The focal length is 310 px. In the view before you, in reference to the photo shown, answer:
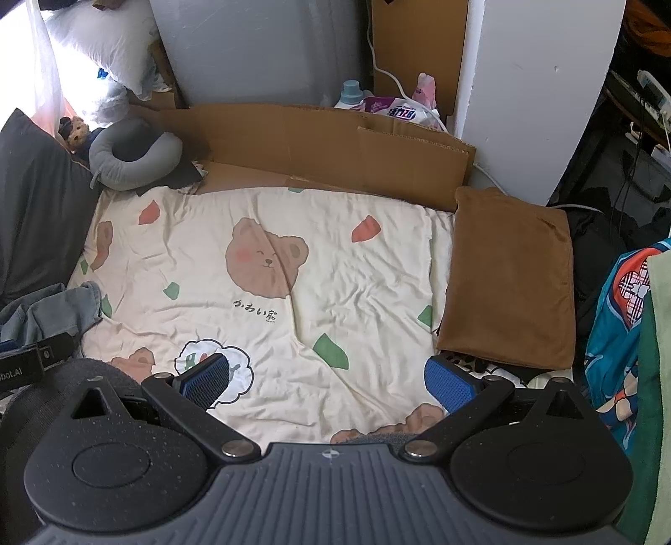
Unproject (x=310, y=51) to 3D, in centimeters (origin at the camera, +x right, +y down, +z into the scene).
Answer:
(-4.7, -49.4, 53.7)

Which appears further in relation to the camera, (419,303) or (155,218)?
(155,218)

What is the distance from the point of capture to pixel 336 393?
501 millimetres

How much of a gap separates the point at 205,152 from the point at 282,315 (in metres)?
0.62

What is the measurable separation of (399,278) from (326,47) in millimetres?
542

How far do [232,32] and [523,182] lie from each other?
718 mm

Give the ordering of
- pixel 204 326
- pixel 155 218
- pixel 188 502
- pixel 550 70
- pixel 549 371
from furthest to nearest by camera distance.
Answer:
pixel 155 218 > pixel 204 326 > pixel 549 371 > pixel 550 70 > pixel 188 502

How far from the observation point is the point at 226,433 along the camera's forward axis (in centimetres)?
6.1

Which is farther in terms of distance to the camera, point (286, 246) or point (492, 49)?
point (286, 246)

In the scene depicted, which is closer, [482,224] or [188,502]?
[188,502]

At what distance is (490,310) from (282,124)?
60.4 centimetres

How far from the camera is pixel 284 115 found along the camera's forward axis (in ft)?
2.11

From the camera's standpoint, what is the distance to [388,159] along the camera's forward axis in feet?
1.98

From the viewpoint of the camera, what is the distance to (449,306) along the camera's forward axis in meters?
0.48

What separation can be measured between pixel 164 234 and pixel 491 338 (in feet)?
2.51

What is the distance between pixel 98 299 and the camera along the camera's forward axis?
623mm

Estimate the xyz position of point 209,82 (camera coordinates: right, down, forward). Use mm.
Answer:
(-321, -517, 643)

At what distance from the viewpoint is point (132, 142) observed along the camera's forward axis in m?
0.73

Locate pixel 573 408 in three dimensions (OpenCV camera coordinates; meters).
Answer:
(0.068, 0.036, 0.062)

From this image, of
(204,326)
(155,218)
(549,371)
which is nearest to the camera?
(549,371)

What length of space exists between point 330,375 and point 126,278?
0.56m

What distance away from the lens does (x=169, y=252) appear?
0.69 m

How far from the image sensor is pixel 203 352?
1.834 ft
